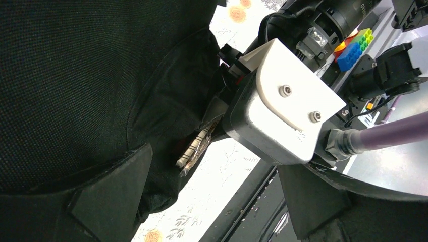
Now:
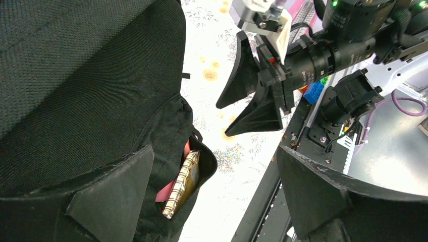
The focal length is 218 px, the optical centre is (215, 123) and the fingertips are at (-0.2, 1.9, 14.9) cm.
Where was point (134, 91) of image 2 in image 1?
[155, 9]
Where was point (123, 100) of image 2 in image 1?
[140, 20]
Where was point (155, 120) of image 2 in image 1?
[175, 57]
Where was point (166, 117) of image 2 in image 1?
[187, 56]
